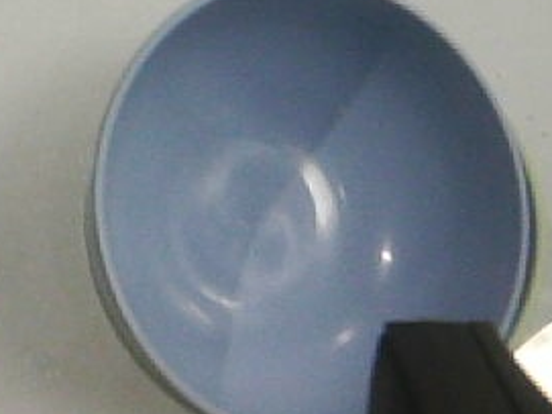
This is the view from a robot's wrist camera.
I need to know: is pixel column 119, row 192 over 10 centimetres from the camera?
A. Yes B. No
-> A. Yes
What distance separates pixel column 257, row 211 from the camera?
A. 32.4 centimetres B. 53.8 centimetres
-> A. 32.4 centimetres
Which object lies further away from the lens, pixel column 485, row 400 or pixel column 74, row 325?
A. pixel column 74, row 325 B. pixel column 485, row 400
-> A. pixel column 74, row 325
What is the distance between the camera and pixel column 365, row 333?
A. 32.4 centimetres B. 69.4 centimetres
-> A. 32.4 centimetres
